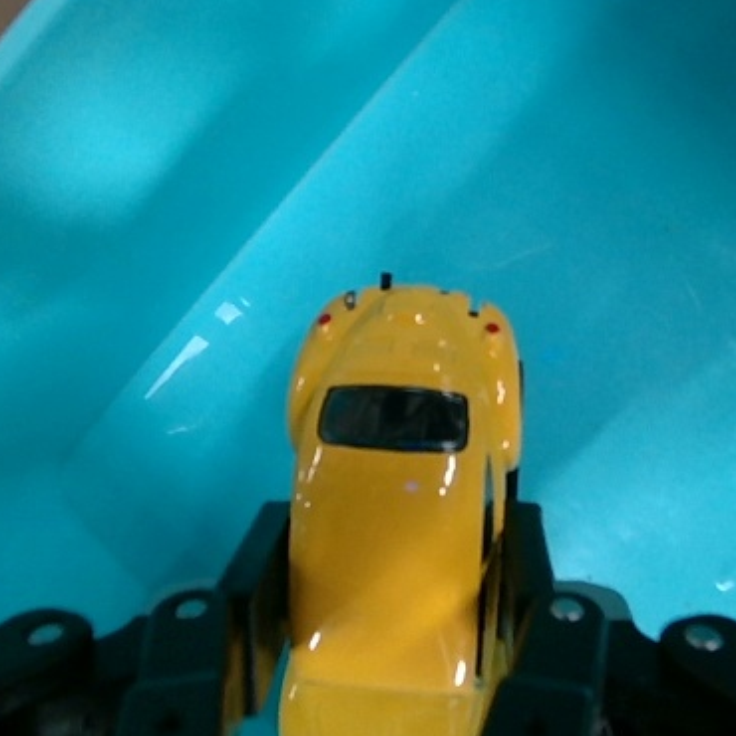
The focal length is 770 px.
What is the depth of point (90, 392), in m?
0.207
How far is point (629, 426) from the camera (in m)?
0.193
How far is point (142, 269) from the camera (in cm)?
18.4
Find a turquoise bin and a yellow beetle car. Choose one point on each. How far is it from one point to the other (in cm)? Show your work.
Turquoise bin: at (703, 76), depth ≈ 19.4 cm
Yellow beetle car: at (406, 372), depth ≈ 13.6 cm
Difference in the image plane ≈ 9.8 cm
Depth difference = 19.4 − 13.6 = 5.8 cm
Straight-line distance = √(difference in the image plane² + depth difference²) = √(9.8² + 5.8²) = 11.4 cm
